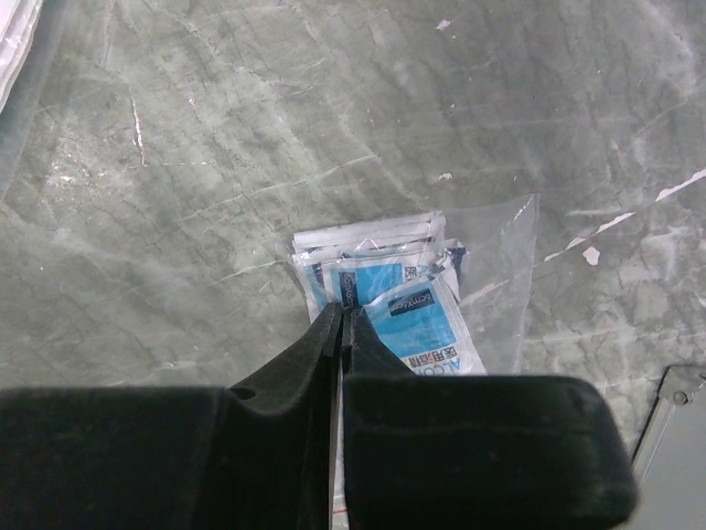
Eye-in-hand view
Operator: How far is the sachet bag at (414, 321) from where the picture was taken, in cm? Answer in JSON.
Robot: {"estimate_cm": 15.2}
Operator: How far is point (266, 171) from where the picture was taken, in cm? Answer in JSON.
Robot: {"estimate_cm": 13.6}
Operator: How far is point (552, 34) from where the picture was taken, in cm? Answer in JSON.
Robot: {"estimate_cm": 14.3}
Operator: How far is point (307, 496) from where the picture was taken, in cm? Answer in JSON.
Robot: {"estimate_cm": 6.0}
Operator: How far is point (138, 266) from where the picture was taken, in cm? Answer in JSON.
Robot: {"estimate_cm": 13.6}
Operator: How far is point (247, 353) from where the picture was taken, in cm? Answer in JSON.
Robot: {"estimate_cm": 15.3}
